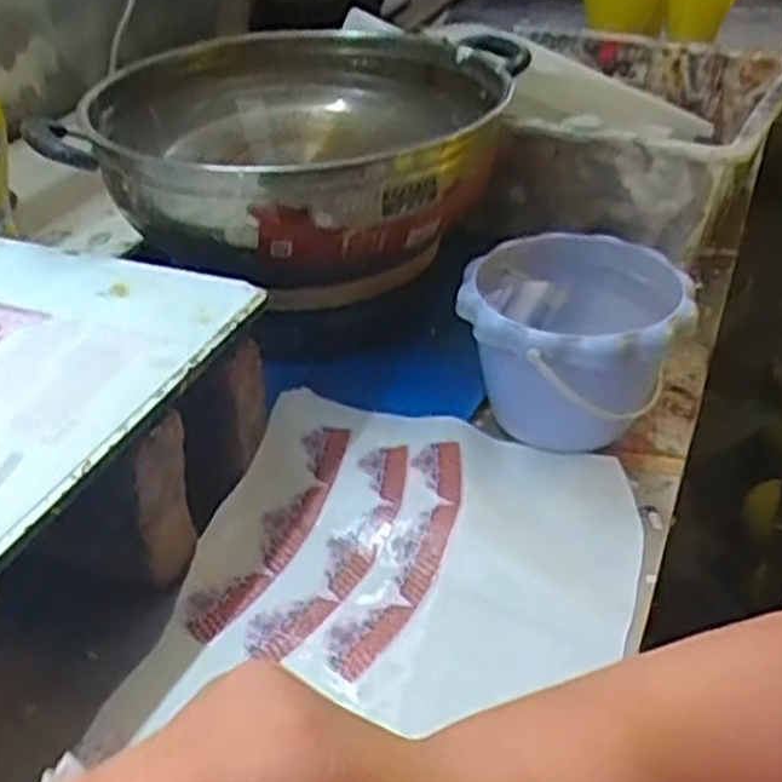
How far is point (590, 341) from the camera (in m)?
0.650
